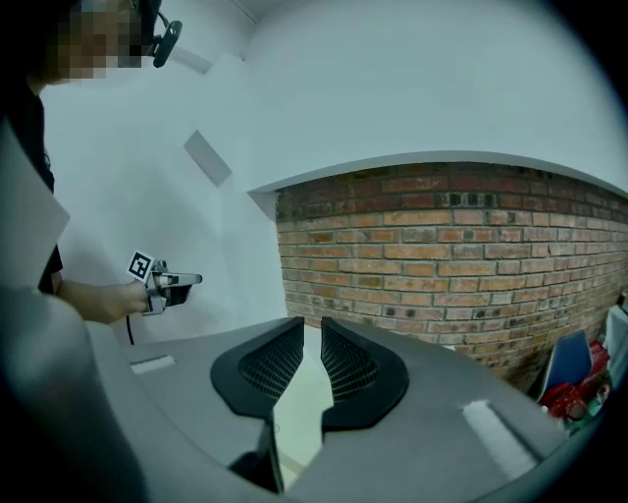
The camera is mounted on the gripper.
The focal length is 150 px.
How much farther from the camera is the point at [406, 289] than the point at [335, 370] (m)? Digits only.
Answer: 0.39
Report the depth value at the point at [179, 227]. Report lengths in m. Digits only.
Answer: 0.45
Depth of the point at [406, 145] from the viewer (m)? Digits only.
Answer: 0.30
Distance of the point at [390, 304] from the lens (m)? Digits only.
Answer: 0.51
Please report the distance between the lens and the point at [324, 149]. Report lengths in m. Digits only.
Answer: 0.39
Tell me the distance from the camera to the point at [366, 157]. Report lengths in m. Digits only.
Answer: 0.35
